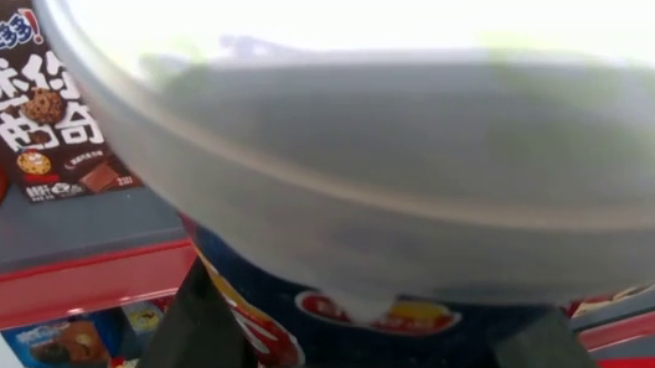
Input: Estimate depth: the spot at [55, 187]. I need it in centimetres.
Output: 30.3 cm
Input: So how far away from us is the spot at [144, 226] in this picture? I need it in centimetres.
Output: 29.7 cm
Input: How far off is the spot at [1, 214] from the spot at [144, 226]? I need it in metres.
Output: 0.112 m
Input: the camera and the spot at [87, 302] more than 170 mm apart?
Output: yes
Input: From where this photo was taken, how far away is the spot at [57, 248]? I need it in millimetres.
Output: 278 mm
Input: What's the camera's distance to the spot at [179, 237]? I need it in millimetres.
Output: 292 mm
